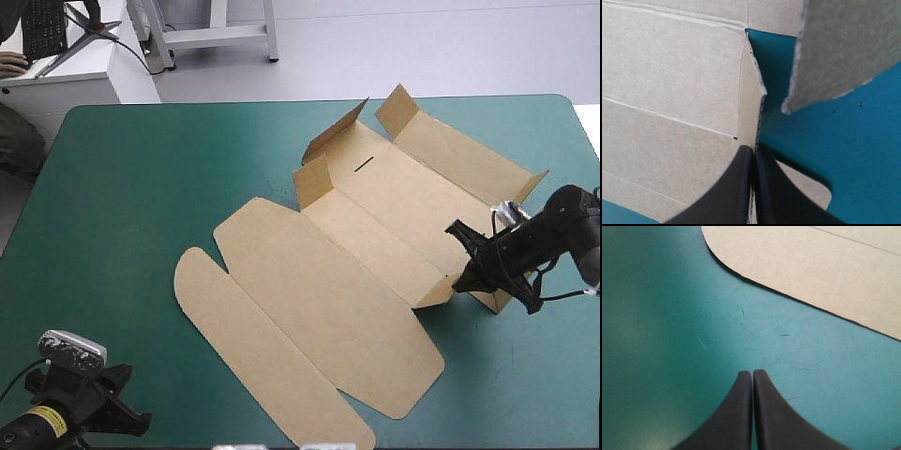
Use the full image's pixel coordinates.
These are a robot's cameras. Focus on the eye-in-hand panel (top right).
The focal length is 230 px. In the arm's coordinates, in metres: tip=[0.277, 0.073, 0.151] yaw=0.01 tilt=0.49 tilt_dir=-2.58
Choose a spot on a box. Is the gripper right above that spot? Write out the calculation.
Box: at (672, 84)
Where the gripper would land: (790, 96)
Error right in the image ~ -0.111 m
Error up in the image ~ -0.016 m (as if seen from straight overhead; perspective puts the point's pixel above the landing spot)
Image right, in the arm's axes = (cos(yaw), sin(yaw)) = (cos(0.01), sin(0.01)) = (1.000, 0.010)
Image up, in the arm's axes = (-sin(yaw), cos(yaw)) = (-0.010, 1.000)
Move = error right * image right + error up * image up = -0.111 * (1.000, 0.010) + (-0.016) * (-0.010, 1.000) = (-0.111, -0.017) m
New position = tip + move = (0.277, 0.073) + (-0.111, -0.017) = (0.166, 0.056) m
Length of the move = sqrt((-0.111)**2 + (-0.017)**2) = 0.112 m
Lined up (within 0.02 m)? 0.112 >= 0.02, so no
